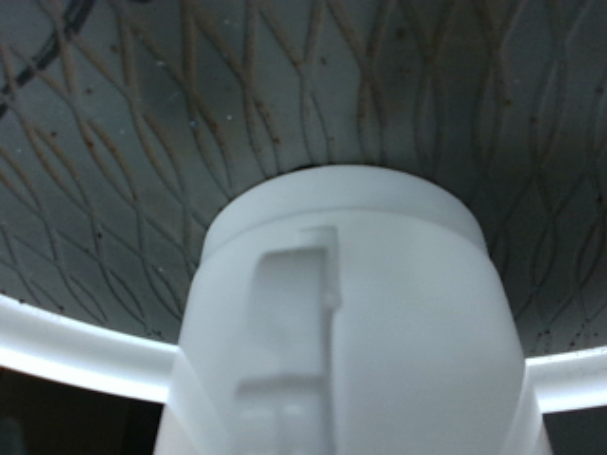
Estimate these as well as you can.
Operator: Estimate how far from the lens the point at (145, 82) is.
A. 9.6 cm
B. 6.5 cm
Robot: A. 9.6 cm
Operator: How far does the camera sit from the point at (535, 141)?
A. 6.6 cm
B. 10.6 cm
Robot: B. 10.6 cm
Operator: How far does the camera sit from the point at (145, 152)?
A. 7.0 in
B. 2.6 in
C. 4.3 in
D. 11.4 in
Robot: C. 4.3 in
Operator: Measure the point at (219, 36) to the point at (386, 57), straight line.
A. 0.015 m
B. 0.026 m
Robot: B. 0.026 m
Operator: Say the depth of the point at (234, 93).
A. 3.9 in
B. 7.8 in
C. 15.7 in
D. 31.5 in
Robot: A. 3.9 in
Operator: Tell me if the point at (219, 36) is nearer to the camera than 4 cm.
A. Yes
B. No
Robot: B. No
